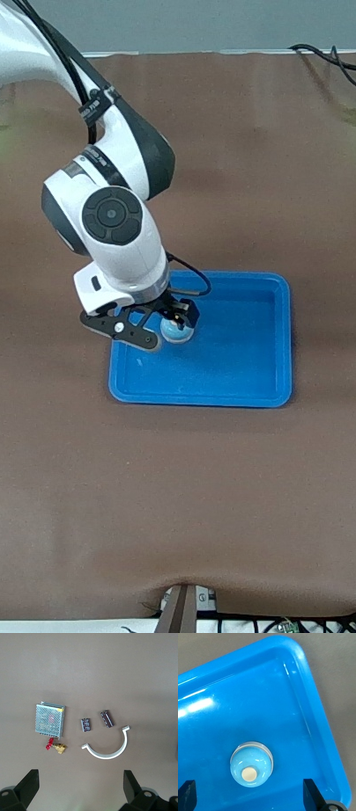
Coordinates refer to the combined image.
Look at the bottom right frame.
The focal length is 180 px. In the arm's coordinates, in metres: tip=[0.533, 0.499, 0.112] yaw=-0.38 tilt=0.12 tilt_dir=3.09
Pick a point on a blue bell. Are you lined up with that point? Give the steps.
Blue bell: at (252, 764)
Spot straight below the gripper: (260, 749)
Error right in the image ≈ -0.010 m
Error up in the image ≈ -0.016 m
Image right, in the arm's axes = (cos(yaw), sin(yaw)) = (cos(-0.38), sin(-0.38)) = (0.929, -0.371)
Image up, in the arm's axes = (-sin(yaw), cos(yaw)) = (0.371, 0.929)
Move = error right · image right + error up · image up = -0.010 · (0.929, -0.371) + (-0.016) · (0.371, 0.929) = (-0.015, -0.011) m
New position = tip + move = (0.533, 0.499) + (-0.015, -0.011) = (0.518, 0.488) m
Length of the move = √((-0.015)² + (-0.011)²) = 0.019 m
Lined up (within 0.02 m)? 0.019 < 0.02, so yes
